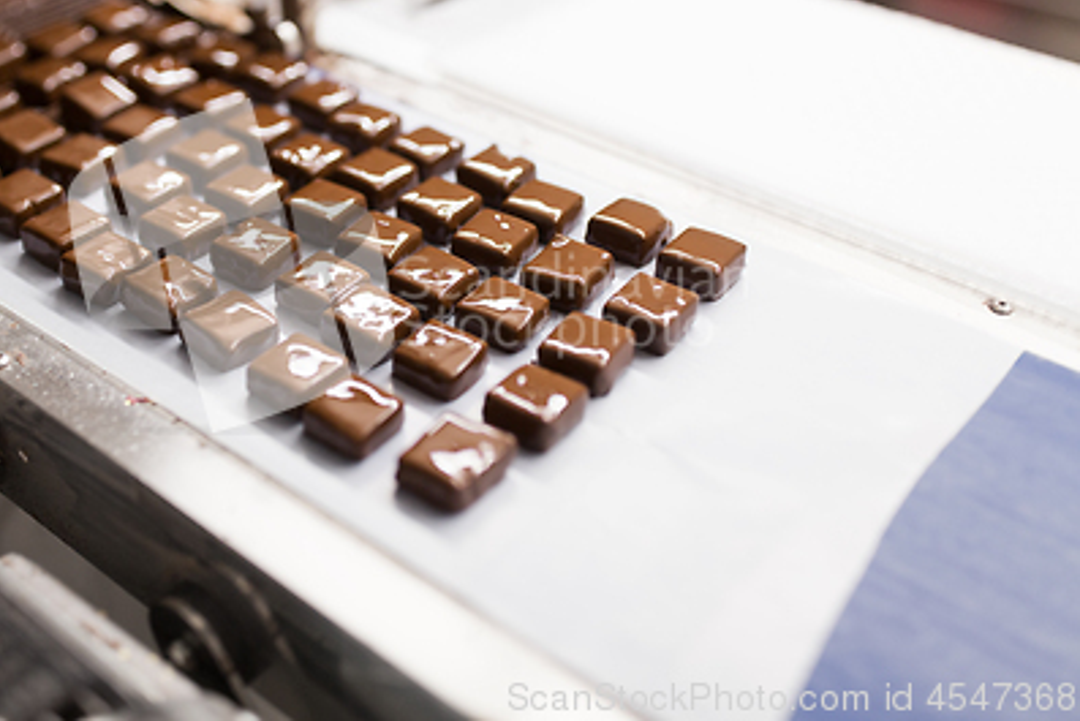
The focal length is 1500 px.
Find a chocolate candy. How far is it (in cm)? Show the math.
Location: (455, 463)
Endpoints: (401, 485), (515, 439)
Span in pixels = sqrt((515 - 401)^2 + (485 - 439)^2) = 123 px
Physical span: about 2.9 cm
Distance = focal length * physical span / span in pixels = 1500 * 2.9 / 123 = 35.4 cm
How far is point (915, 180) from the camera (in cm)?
46.2
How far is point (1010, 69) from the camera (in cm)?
51.5
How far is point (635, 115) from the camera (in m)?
0.500
